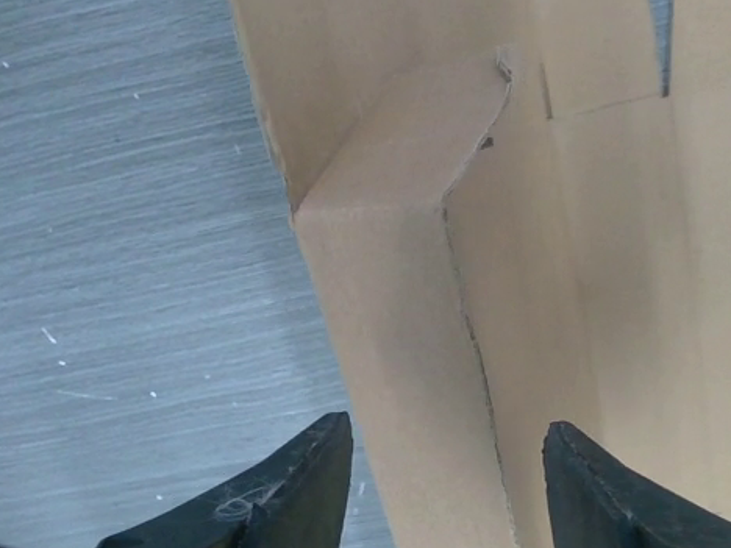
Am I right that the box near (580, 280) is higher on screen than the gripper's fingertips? Yes.
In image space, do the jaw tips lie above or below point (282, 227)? In the photo, the jaw tips are below point (282, 227).
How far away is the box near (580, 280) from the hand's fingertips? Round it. 22 cm from the fingertips.
